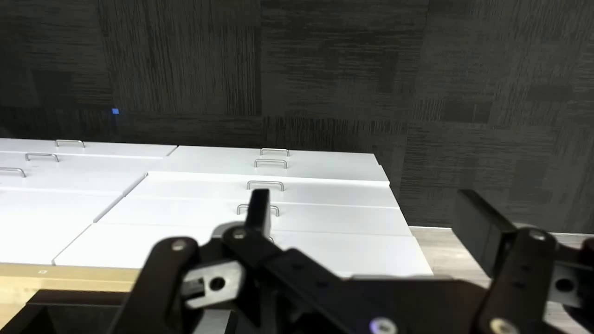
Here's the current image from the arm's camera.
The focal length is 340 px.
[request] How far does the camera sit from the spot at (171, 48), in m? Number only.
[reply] 1.32
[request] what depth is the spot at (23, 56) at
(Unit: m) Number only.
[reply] 1.35
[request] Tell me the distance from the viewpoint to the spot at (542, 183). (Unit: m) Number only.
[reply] 1.50
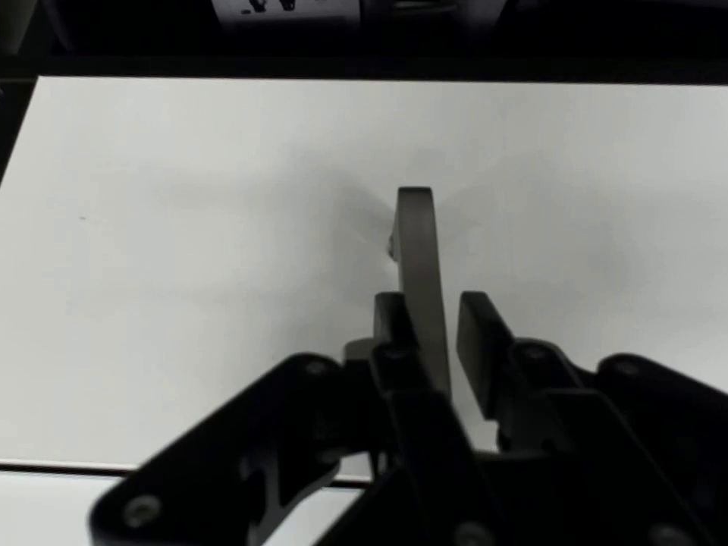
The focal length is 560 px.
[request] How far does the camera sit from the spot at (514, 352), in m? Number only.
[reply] 0.13
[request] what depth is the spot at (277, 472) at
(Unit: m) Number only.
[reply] 0.11
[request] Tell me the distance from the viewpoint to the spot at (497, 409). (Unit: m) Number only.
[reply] 0.14
